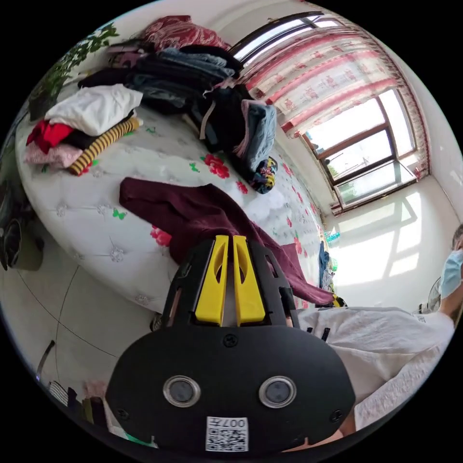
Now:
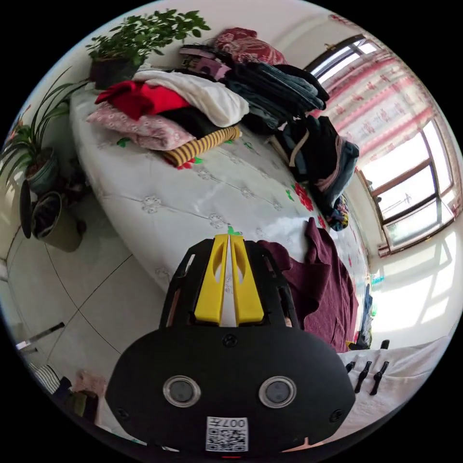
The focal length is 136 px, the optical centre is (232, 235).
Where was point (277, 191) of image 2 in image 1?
[176, 167]
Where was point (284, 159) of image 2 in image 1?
[197, 134]
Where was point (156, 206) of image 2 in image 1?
[64, 210]
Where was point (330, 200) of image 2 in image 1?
[249, 165]
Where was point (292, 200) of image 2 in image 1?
[197, 172]
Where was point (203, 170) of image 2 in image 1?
[97, 169]
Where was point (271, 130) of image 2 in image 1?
[180, 109]
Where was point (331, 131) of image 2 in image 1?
[239, 98]
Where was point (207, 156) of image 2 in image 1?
[103, 156]
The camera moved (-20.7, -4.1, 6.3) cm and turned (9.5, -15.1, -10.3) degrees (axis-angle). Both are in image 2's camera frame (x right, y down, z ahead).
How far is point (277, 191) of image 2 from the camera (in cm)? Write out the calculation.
In image 1: (176, 167)
Lens distortion: too large to triangulate
Depth by eye ≈ 46.8 cm
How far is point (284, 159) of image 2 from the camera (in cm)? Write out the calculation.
In image 1: (197, 134)
Lens distortion: too large to triangulate
Depth by eye ≈ 63.8 cm
